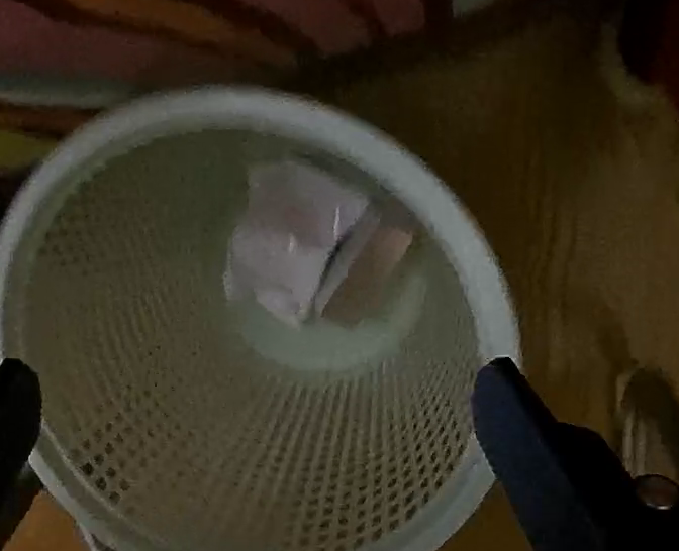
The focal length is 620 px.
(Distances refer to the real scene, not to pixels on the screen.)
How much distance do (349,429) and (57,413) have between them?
186mm

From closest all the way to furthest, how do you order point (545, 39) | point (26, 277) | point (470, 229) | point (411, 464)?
point (470, 229) → point (26, 277) → point (411, 464) → point (545, 39)

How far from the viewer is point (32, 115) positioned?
21.1cm

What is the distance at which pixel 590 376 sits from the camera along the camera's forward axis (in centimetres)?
44.7

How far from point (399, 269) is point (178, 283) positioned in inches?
6.29

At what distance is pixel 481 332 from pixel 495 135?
230mm

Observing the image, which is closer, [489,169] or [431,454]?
[431,454]

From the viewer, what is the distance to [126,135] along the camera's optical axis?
0.228 meters

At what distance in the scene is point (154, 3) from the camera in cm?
15.7

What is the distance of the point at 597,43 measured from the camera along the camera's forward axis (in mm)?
396

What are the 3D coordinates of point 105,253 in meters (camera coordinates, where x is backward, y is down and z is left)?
(-0.318, -0.010, 0.126)

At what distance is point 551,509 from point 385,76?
377 mm

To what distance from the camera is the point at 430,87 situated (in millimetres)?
418

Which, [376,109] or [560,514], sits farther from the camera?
[376,109]

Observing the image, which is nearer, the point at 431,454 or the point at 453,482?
the point at 453,482

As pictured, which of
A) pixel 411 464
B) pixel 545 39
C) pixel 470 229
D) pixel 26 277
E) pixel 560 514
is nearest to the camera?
pixel 560 514

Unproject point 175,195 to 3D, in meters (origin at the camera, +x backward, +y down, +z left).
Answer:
(-0.343, -0.045, 0.094)

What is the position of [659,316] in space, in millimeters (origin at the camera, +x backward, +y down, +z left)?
(-431, 37, -247)

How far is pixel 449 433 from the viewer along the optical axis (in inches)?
11.88

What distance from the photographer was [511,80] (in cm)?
41.0

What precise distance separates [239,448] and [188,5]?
0.931ft

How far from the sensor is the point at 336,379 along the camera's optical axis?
474 mm

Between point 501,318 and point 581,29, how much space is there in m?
0.278
